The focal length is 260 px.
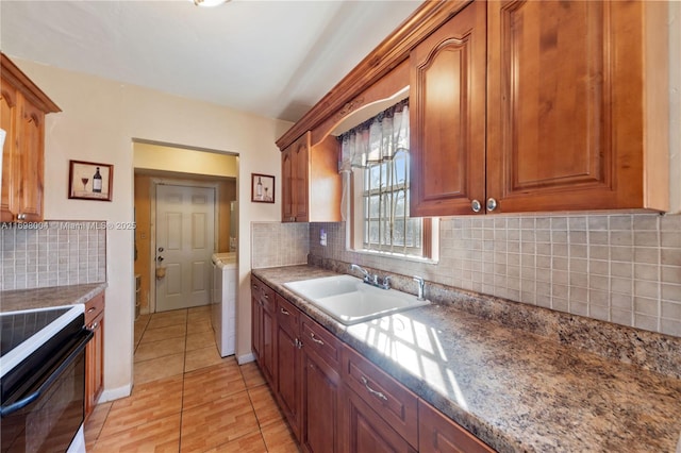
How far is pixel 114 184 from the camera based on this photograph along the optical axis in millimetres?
1930

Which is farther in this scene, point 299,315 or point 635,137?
point 299,315

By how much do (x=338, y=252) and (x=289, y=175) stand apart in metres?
0.86

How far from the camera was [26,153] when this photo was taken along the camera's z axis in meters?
1.54

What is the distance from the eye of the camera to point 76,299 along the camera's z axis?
4.88ft

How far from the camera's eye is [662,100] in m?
0.59

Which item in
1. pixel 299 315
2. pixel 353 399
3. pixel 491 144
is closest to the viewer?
pixel 491 144

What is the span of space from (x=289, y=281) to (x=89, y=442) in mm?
1489

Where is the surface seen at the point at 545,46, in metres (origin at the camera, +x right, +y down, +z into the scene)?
(0.57, -0.50, 0.71)

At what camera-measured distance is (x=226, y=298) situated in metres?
2.50

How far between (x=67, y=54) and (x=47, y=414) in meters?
2.03

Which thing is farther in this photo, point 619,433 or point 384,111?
point 384,111

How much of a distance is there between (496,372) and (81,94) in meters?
2.90

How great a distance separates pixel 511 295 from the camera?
1099 millimetres

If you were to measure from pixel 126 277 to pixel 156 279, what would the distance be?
2.02 m

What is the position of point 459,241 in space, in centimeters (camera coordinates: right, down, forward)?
(61, 8, 132)

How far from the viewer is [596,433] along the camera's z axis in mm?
520

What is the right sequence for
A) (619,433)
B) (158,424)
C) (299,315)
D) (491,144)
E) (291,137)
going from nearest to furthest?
(619,433), (491,144), (299,315), (158,424), (291,137)

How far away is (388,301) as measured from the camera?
1.59 metres

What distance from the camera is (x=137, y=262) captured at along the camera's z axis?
3.66 metres

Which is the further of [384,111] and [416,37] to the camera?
[384,111]

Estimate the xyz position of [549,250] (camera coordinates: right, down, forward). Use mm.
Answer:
(810, 93, 989)

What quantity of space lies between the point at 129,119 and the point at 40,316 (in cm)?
148
